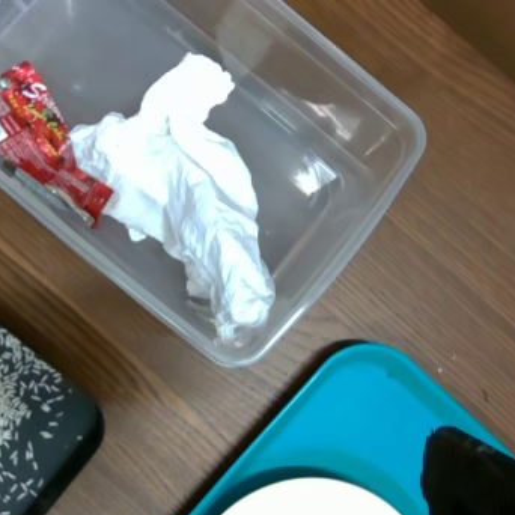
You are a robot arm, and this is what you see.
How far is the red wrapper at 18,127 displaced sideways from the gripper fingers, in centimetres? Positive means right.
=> -12.5
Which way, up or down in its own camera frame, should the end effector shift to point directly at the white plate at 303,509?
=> down
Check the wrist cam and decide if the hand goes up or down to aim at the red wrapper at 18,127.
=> up
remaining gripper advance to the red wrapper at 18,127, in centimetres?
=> 28.7
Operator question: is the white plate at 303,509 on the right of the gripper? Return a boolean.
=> true
